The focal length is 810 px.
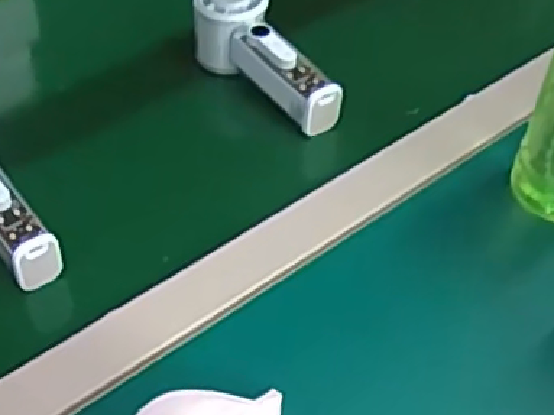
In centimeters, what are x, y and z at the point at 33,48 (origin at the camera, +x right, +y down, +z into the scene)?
(-29.0, -19.1, 93.8)

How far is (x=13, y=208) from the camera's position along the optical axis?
1.574 ft

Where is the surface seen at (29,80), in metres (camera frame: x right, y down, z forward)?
(-0.301, -0.156, 0.956)

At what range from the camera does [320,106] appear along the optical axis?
581 mm

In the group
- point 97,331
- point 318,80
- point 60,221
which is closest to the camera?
point 97,331

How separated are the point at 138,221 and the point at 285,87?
0.144m

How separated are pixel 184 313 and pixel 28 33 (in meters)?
0.567

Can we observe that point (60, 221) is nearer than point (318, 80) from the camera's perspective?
Yes

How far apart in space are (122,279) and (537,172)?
272 mm

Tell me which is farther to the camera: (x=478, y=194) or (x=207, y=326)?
(x=478, y=194)

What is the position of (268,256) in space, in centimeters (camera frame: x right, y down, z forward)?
(-0.6, 3.1, 50.5)

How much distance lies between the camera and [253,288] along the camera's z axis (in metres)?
0.490

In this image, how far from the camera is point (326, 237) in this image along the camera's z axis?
1.715 feet

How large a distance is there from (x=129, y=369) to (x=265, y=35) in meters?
0.287

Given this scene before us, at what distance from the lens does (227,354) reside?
45.8cm

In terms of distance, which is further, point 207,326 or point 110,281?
point 110,281

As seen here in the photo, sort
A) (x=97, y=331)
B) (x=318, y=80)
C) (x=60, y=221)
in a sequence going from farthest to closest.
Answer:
(x=318, y=80)
(x=60, y=221)
(x=97, y=331)

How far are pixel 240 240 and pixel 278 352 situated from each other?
0.080 metres

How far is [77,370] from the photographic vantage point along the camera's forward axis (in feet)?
1.415

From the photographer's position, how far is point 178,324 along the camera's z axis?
1.521 feet

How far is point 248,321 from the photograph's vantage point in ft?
1.559

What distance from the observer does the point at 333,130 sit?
61.7 centimetres

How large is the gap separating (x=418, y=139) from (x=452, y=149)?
0.023 meters
